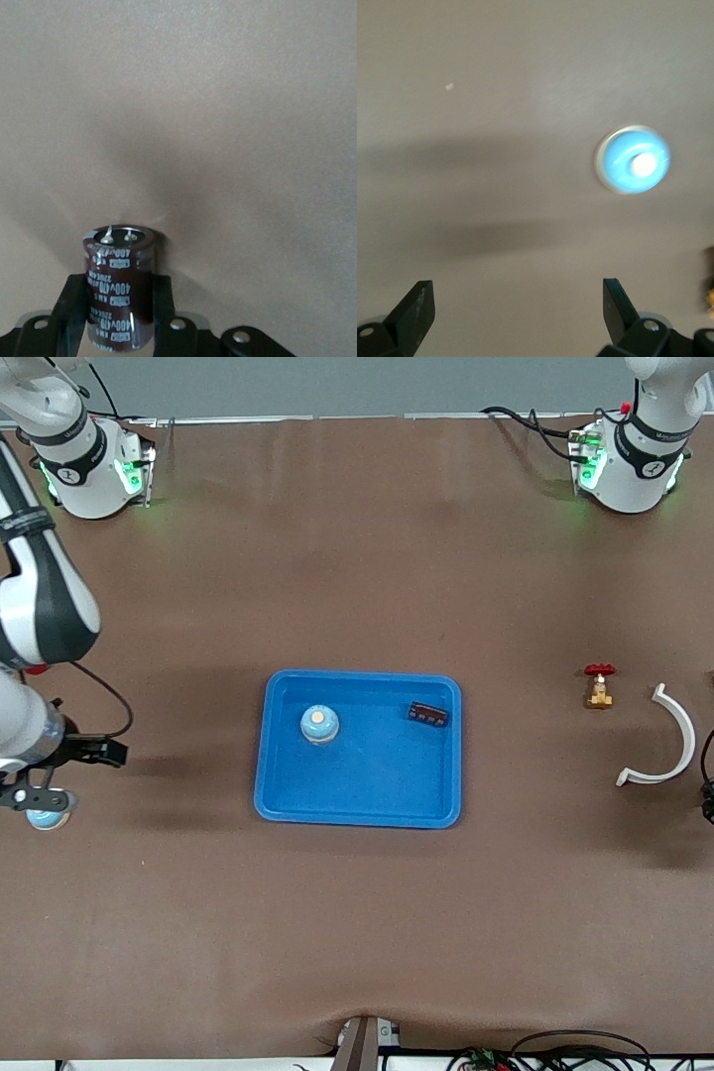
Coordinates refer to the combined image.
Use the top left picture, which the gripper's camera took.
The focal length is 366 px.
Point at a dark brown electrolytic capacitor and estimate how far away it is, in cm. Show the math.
Position in the image: (118, 282)
Endpoints: (120, 224), (120, 352)
Apparent size = 352 - 224 = 128 px
Physical size ≈ 5.2 cm
Depth = focal length * physical size / apparent size = 366 * 5.2 / 128 = 14.9 cm
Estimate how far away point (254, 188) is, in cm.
14.9
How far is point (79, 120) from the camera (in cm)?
16.2
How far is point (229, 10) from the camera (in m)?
0.138
